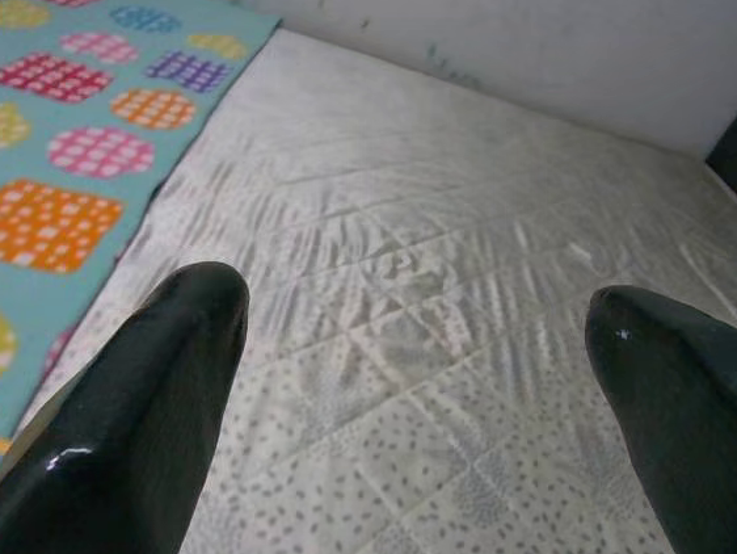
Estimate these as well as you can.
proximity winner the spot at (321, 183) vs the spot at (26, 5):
the spot at (321, 183)
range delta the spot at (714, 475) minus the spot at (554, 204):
-0.936 m
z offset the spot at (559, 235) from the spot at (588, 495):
0.389 m
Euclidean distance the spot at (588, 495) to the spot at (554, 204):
0.608 m
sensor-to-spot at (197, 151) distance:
0.792 m
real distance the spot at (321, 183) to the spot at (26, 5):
0.658 m
